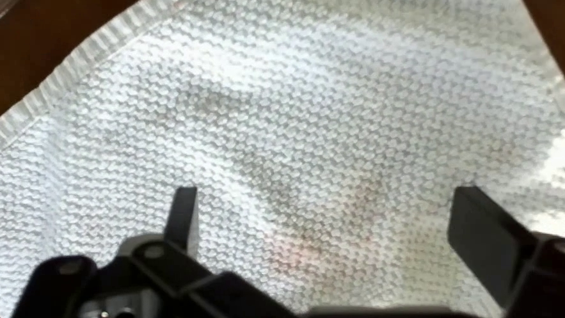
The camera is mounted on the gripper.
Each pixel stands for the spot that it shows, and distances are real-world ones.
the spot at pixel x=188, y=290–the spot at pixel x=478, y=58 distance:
16.2 cm
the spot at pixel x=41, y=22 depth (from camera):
19.7 cm
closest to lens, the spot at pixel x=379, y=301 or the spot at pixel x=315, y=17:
the spot at pixel x=315, y=17
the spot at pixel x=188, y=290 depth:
9.3 cm
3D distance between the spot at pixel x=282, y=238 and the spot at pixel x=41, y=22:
14.7 cm
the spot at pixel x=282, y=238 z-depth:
22.5 cm
